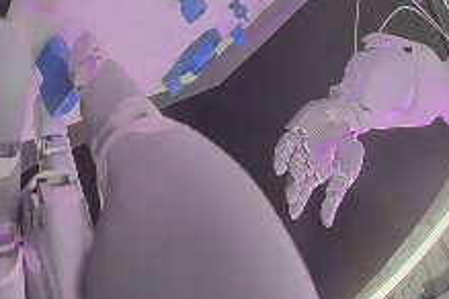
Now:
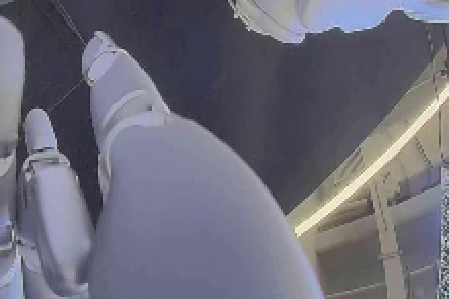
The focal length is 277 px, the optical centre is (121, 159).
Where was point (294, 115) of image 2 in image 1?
[331, 233]
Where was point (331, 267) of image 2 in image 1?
out of view
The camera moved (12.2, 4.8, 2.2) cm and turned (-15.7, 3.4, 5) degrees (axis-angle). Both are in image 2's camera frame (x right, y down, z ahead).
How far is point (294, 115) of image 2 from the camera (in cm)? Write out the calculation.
Match in image 1: (331, 233)
Lens distortion: too large to triangulate
Depth: about 101.1 cm
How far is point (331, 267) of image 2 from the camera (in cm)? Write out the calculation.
Match in image 1: out of view, so can't triangulate
Depth: about 227.9 cm
